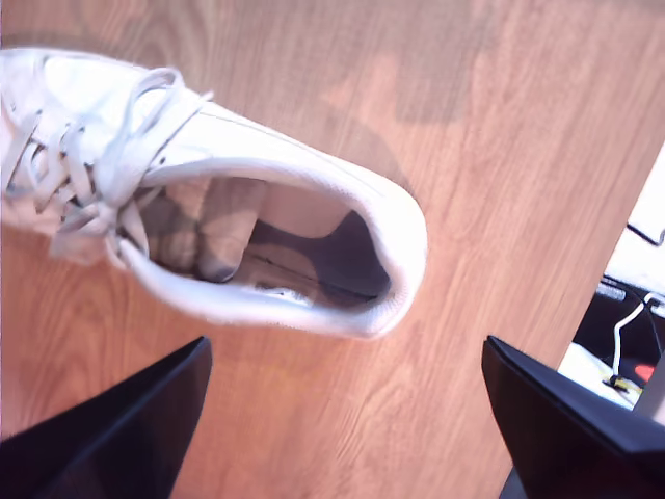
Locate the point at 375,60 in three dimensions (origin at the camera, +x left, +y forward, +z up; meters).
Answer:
(-0.020, 0.259, 0.103)

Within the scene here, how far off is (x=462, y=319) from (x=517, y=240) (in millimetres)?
57

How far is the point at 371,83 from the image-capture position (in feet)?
0.860

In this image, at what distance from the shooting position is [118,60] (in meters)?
0.267

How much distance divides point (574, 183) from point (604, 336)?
2.433 ft

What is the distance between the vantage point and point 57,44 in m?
0.268

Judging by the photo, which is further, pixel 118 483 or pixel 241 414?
pixel 241 414

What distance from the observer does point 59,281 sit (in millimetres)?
298

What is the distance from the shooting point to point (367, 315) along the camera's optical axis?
0.201 metres

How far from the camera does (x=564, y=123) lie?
10.27 inches

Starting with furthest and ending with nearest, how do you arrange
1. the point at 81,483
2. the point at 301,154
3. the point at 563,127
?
the point at 563,127 > the point at 301,154 > the point at 81,483

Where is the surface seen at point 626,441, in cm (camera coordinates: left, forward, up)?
(-4.8, 8.0, -3.2)

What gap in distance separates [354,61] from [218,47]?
76 millimetres

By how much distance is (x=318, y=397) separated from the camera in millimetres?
304

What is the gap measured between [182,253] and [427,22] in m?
0.176

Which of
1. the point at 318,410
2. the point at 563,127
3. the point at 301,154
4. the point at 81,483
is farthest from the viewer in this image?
the point at 318,410

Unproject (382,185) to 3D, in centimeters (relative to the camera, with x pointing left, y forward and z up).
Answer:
(-2.5, 26.4, 3.6)

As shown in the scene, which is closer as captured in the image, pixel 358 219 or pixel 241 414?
pixel 358 219

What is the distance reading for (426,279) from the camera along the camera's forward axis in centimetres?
28.3

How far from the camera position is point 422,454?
0.309m

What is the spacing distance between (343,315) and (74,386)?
215 millimetres

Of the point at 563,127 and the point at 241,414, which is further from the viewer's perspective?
the point at 241,414

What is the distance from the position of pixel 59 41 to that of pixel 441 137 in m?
0.222
